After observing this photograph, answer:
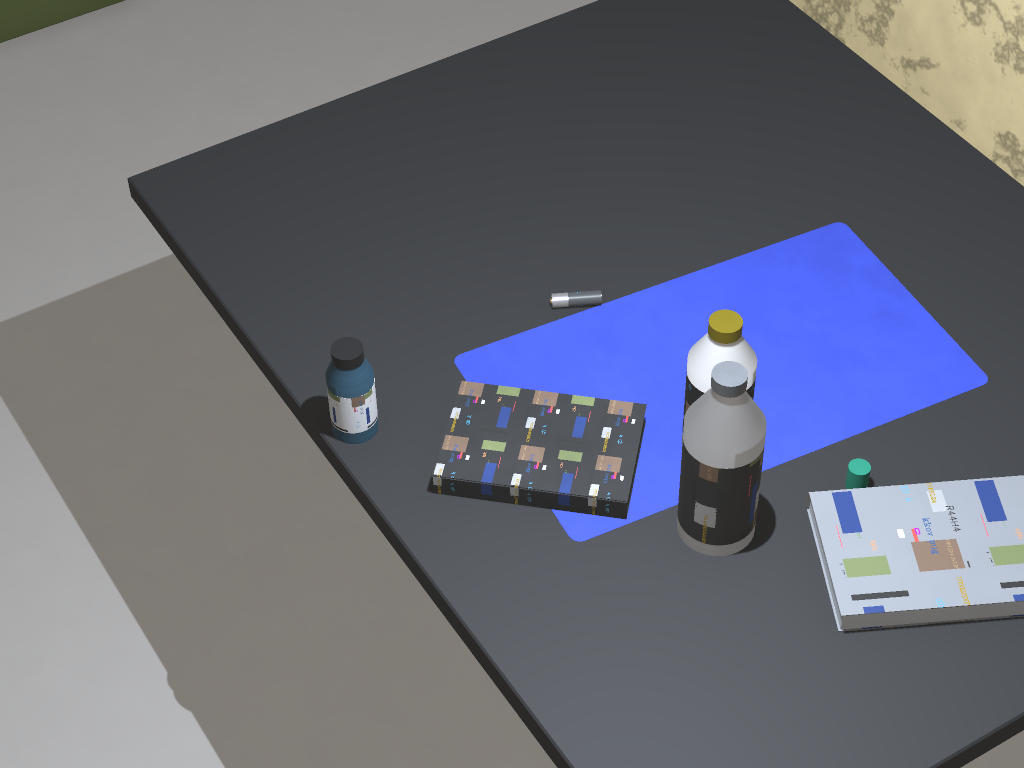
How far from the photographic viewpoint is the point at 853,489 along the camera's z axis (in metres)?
1.730

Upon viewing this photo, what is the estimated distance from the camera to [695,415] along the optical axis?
1.622 metres

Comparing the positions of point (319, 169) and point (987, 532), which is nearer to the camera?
point (987, 532)

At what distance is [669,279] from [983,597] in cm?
49.2

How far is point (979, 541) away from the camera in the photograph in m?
1.686

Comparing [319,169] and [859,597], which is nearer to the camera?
[859,597]

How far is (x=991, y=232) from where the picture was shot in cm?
200.2

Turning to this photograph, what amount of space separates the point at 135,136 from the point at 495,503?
63.40 inches

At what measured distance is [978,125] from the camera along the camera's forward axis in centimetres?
218.0

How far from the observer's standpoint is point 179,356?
2.800 meters

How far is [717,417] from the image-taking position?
160.4 centimetres

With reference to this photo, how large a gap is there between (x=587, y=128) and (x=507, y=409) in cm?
45.8

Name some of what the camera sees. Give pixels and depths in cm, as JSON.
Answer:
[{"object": "book", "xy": [540, 449], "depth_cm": 176.8}, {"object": "cylinder", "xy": [858, 474], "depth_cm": 173.9}]

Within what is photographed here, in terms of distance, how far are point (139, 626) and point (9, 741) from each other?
0.218m

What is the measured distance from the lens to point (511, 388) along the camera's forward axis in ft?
5.981

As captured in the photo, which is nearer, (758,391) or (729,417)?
(729,417)

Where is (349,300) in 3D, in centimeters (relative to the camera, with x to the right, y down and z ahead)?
(-16.4, -8.4, 194.6)

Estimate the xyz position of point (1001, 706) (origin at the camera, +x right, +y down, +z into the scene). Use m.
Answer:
(0.404, 0.266, 1.593)
